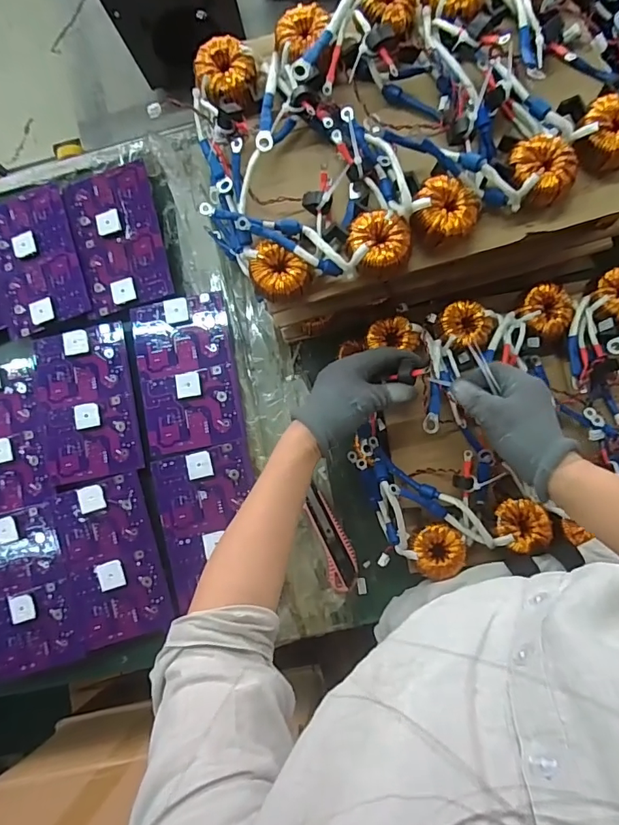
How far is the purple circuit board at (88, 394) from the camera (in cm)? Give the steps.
Opposite edges: (75, 330), (99, 478)
True span ≈ 20.0 cm
Apparent span = √((99 − 75)² + (478 − 330)²) = 150 px
Focal length ≈ 460 px
Distance = focal length × true span ÷ apparent span = 460 × 20.0 ÷ 150 = 61.3 cm
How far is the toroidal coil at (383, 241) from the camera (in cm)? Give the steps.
Opposite edges: (347, 241), (411, 241)
True span ≈ 6.3 cm
Apparent span = 411 − 347 = 64 px
Distance = focal length × true span ÷ apparent span = 460 × 6.3 ÷ 64 = 45.3 cm
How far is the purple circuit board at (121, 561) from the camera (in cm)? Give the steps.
Opposite edges: (90, 485), (131, 639)
True span ≈ 20.4 cm
Apparent span = √((131 − 90)² + (639 − 485)²) = 159 px
Distance = focal length × true span ÷ apparent span = 460 × 20.4 ÷ 159 = 59.0 cm
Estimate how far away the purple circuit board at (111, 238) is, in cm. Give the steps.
Opposite edges: (105, 169), (141, 304)
True span ≈ 19.1 cm
Apparent span = √((141 − 105)² + (304 − 169)²) = 140 px
Distance = focal length × true span ÷ apparent span = 460 × 19.1 ÷ 140 = 62.8 cm
